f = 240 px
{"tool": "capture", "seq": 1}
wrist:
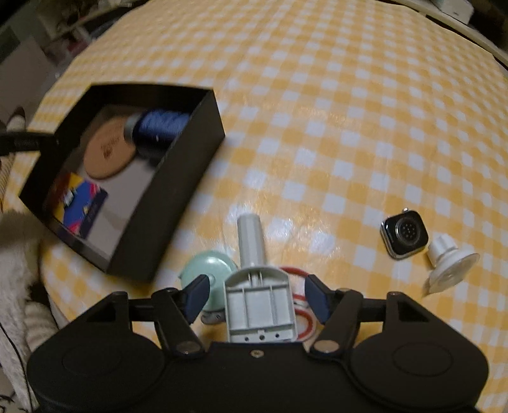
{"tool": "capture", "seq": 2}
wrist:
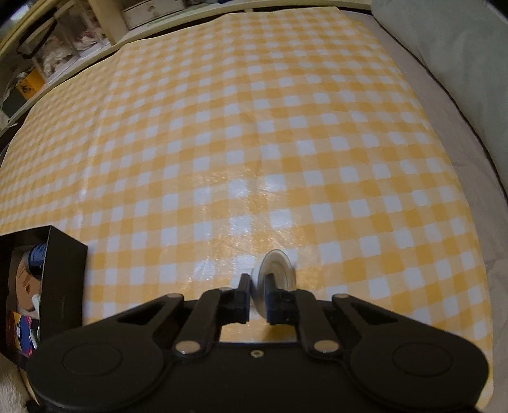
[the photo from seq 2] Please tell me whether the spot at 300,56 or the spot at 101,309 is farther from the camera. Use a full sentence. Comparing the spot at 300,56 with the spot at 101,309, the object at greater depth is the spot at 300,56.
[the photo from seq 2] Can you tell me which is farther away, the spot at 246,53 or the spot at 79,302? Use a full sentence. Looking at the spot at 246,53 and the spot at 79,302, the one further back is the spot at 246,53.
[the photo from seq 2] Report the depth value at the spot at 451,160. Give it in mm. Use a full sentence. The estimated depth of the spot at 451,160 from the camera is 224mm.
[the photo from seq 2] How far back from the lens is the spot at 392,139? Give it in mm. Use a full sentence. The distance from the camera to the spot at 392,139 comes out to 240mm.
